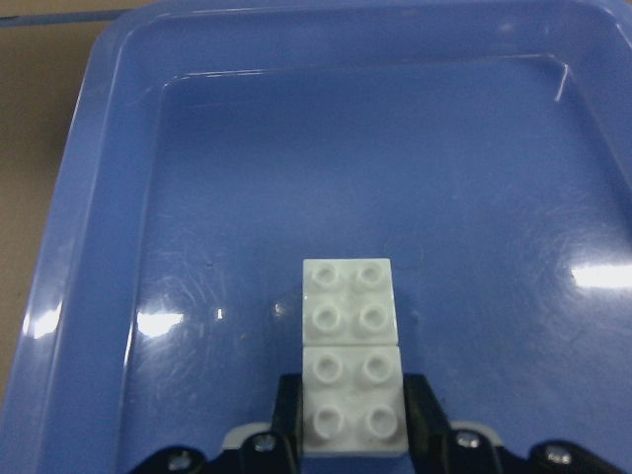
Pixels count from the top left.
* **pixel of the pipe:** Not in view
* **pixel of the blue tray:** (90, 246)
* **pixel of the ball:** Not in view
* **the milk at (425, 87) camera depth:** Not in view
